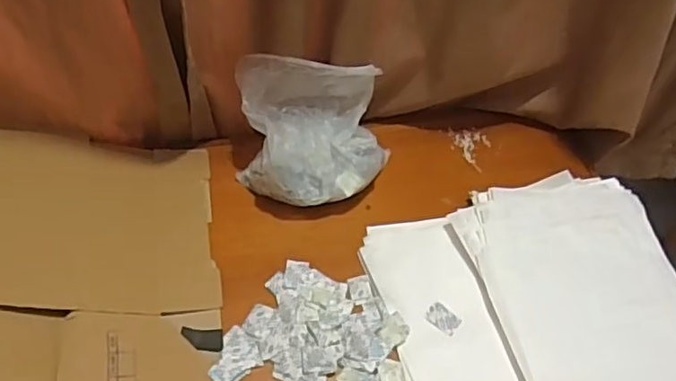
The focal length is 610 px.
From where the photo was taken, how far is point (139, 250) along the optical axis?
794mm

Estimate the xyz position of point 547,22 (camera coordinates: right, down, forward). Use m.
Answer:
(0.286, -0.232, 0.852)

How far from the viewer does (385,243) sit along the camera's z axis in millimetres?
852

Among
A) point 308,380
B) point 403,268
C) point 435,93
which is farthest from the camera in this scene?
point 435,93

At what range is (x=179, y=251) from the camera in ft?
2.668

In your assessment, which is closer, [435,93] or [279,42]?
[279,42]

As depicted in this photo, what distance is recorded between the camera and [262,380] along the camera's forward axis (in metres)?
0.726

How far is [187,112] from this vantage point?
2.798 feet

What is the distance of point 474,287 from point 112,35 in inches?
21.87

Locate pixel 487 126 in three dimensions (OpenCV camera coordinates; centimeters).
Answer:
(24.2, -10.6, 101.2)

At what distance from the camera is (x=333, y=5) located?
0.778 meters

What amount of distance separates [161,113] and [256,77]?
0.161m

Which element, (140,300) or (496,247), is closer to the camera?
(140,300)

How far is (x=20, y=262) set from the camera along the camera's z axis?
70.8cm

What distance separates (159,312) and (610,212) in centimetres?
63.7

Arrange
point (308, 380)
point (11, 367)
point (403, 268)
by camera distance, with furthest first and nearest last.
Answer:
point (403, 268) → point (308, 380) → point (11, 367)

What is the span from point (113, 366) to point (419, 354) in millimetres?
362

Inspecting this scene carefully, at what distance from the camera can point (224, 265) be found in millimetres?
815

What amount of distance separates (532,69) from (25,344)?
77.4cm

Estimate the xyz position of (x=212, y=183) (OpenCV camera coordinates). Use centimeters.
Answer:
(-18.6, -1.0, 89.1)

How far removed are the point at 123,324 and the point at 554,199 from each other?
61.2 cm

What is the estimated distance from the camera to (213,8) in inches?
30.22

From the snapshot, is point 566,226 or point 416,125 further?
point 416,125
